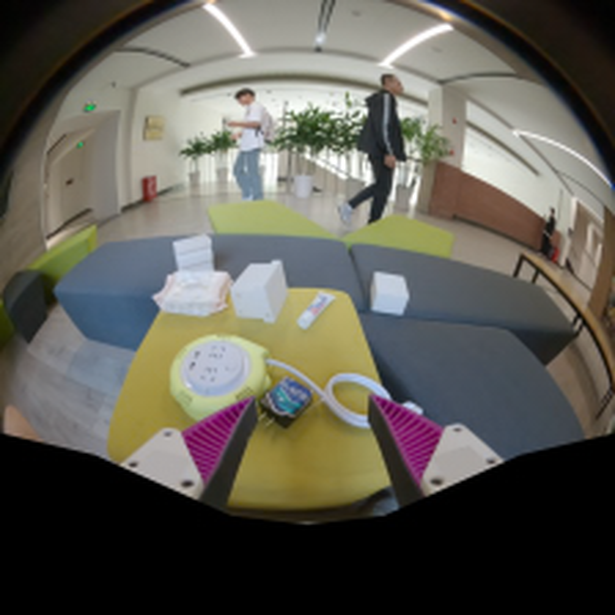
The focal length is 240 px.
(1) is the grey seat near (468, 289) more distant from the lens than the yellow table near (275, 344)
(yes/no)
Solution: Yes.
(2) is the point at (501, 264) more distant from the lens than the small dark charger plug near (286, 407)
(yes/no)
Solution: Yes.
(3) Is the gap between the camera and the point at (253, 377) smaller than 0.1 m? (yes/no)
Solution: No.
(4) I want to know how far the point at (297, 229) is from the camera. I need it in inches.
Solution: Roughly 42.2 in from the viewpoint.
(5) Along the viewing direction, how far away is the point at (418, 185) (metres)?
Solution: Somewhere near 4.112 m.
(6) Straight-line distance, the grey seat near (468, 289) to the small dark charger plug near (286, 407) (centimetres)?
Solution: roughly 75.3 cm
